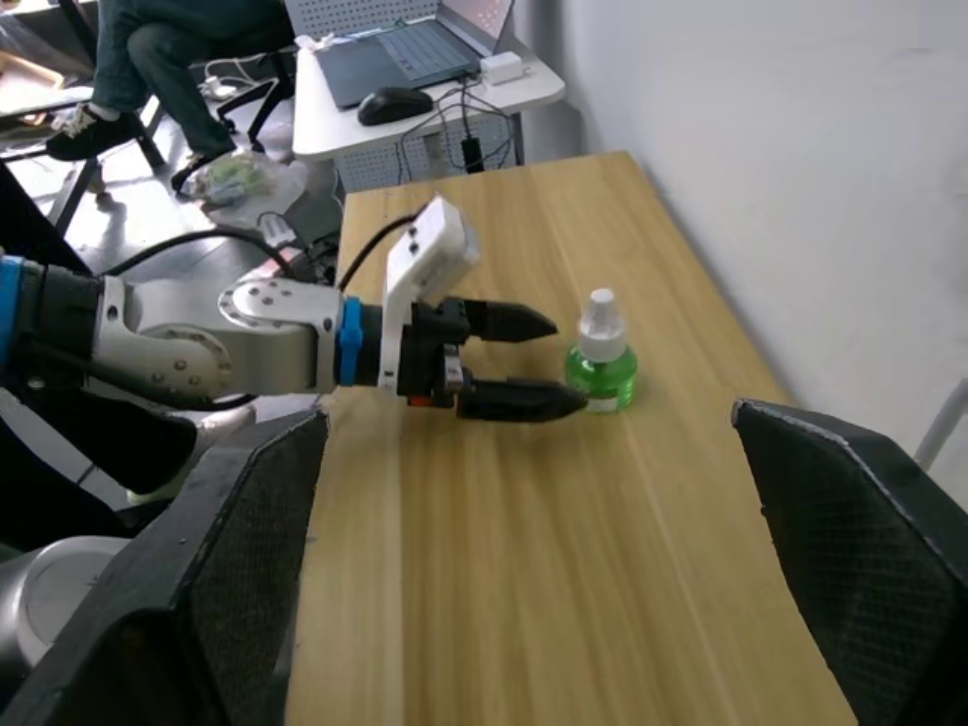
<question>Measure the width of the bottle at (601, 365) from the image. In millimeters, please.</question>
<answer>About 44 millimeters.</answer>
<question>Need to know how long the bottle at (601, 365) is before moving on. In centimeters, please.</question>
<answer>About 6.7 centimeters.</answer>
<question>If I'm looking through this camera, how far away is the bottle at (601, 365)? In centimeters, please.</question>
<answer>About 36.9 centimeters.</answer>
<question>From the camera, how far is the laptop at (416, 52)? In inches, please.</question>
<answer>About 36.2 inches.</answer>
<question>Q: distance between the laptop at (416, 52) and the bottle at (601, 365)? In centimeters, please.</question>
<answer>About 75.7 centimeters.</answer>
